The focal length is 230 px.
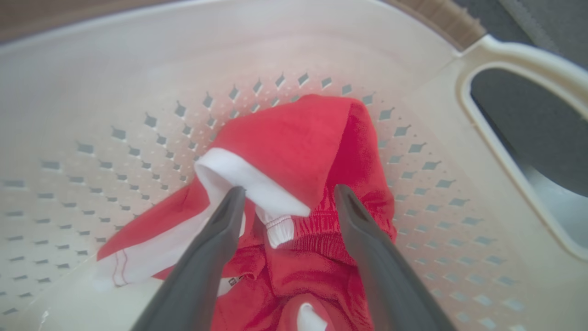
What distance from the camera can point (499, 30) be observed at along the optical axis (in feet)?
0.67

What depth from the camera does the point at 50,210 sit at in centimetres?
10.9

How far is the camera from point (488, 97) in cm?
25.0

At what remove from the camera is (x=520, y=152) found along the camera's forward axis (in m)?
0.25

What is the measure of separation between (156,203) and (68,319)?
0.10m

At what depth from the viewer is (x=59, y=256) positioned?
0.451ft

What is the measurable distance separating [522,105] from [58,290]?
439 mm

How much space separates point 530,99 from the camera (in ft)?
0.69

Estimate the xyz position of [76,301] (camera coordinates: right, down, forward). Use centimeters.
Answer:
(-15.9, 9.1, 14.9)

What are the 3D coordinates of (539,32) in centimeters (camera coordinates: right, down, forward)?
(21.3, -12.6, 18.1)

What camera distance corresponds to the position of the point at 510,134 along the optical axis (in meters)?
0.25

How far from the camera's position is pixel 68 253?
141mm

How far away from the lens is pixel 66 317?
0.14 m

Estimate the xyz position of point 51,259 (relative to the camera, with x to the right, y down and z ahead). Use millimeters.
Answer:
(-161, 55, 135)
